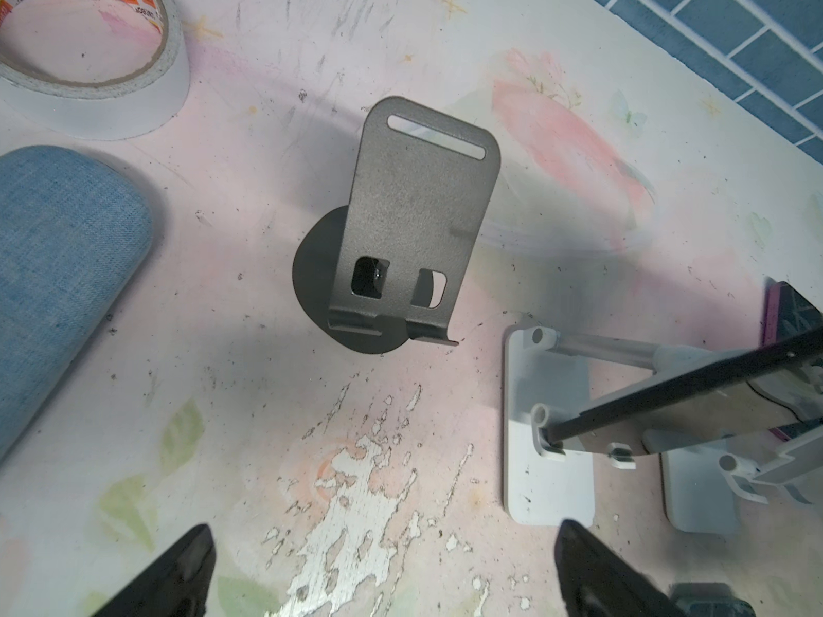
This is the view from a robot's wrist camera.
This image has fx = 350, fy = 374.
How far laterally do the gripper fingers have to travel to be aligned with the white tape roll at x=119, y=108 (mm)? Reply in plain English.
Measured left/right from the fingertips, the white tape roll at x=119, y=108 sits 122 millimetres to the left.
Up or down from the gripper's aim in the wrist cam: how far to the white tape roll at x=119, y=108 (mm)? Reply in plain English.
In the wrist view, the vertical jog that puts the tool tip in line with the white tape roll at x=119, y=108 is 105 millimetres up.
Tell me how much farther the gripper must advance to line up with the white tape roll at x=119, y=108. (Unit: mm) Reply in plain English.
Only counting the approach direction, the white tape roll at x=119, y=108 is forward of the fingertip plane by 133 millimetres.
